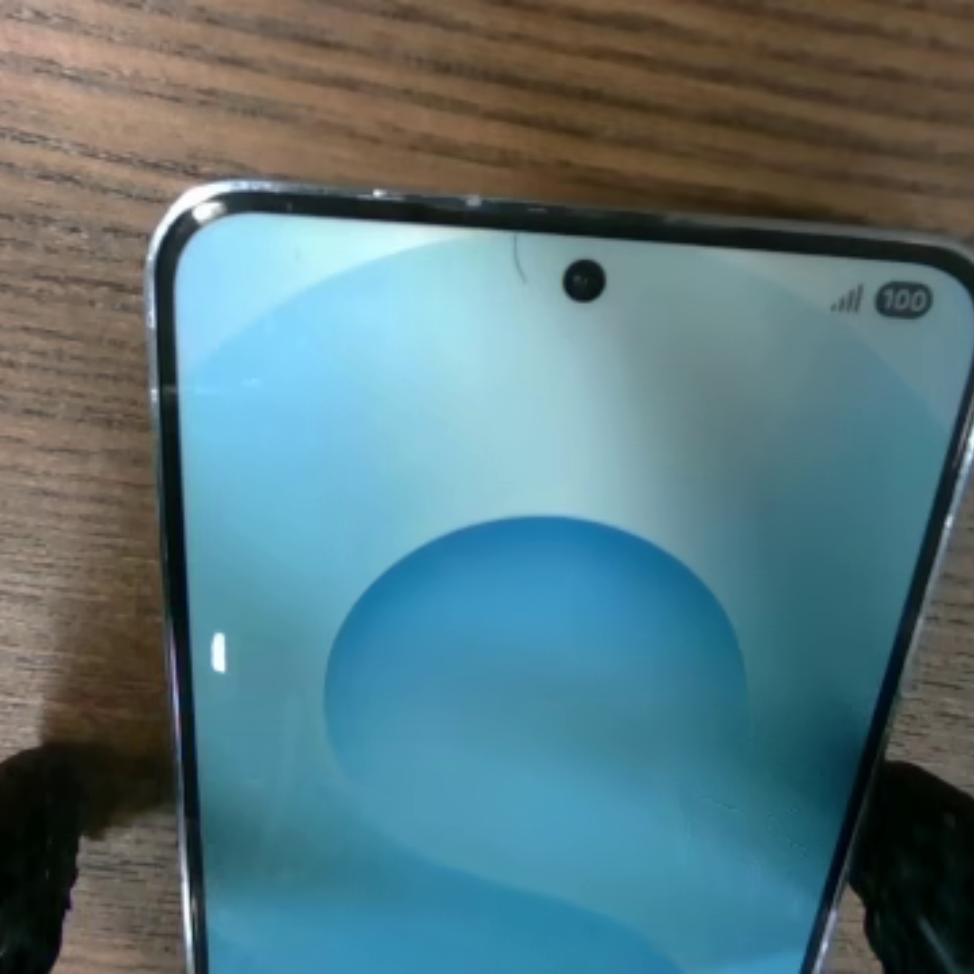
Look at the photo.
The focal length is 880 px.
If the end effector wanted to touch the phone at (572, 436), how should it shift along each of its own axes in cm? 0.9 cm to the right, then 4.3 cm up, then 0.1 cm back
